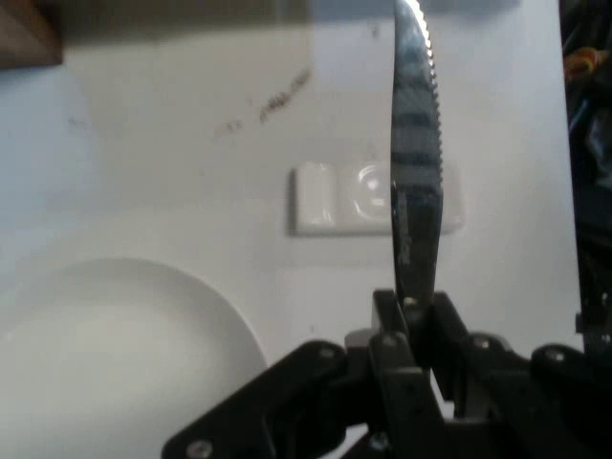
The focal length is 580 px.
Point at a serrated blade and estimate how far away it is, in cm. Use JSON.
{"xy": [415, 119], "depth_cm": 16.7}
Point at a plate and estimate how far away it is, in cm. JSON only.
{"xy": [120, 349], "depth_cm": 34.0}
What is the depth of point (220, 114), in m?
0.367
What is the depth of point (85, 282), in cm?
33.1
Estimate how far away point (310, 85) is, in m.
0.373
